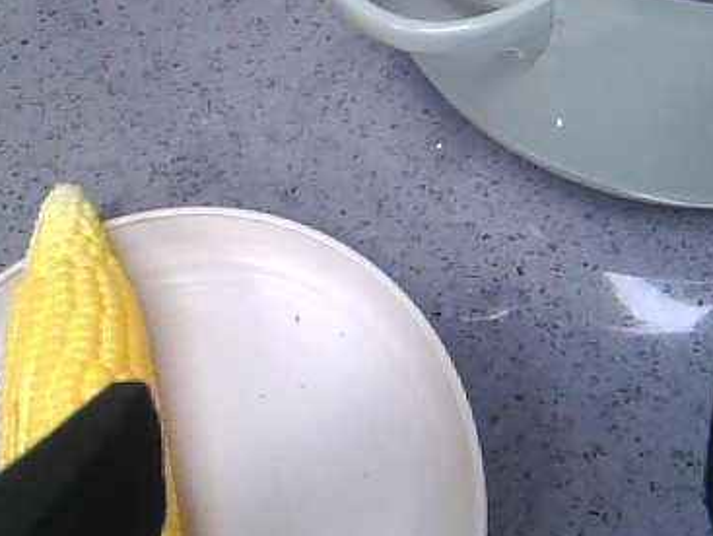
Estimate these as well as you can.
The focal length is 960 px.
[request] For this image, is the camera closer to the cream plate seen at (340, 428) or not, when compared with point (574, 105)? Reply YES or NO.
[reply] NO
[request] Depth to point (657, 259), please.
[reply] approx. 33.4 centimeters
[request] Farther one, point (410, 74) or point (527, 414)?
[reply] point (410, 74)
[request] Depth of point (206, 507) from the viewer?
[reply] approx. 32.4 centimeters
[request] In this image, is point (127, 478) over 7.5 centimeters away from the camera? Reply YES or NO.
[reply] YES
